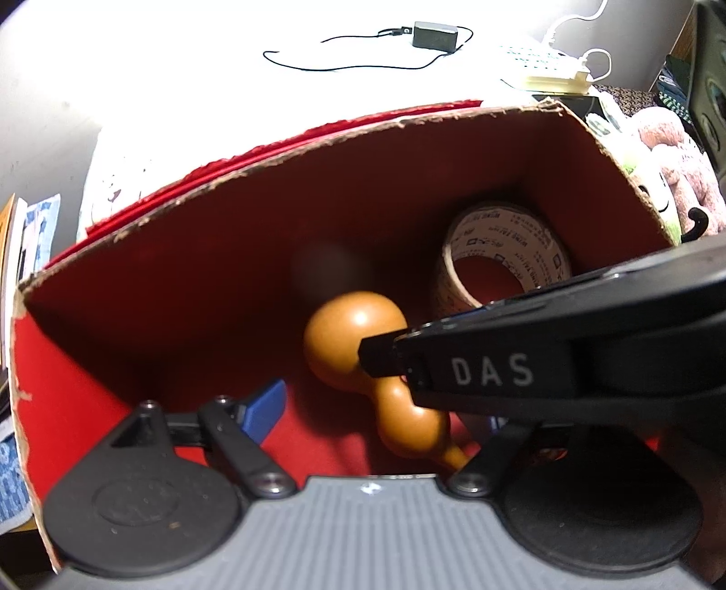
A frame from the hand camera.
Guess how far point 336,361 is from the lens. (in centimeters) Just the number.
16.0
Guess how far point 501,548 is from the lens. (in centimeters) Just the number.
4.3
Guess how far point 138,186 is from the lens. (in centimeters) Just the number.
27.3
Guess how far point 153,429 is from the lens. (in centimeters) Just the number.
7.9
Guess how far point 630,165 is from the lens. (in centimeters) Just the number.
18.0
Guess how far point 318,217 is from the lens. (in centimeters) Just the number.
15.2
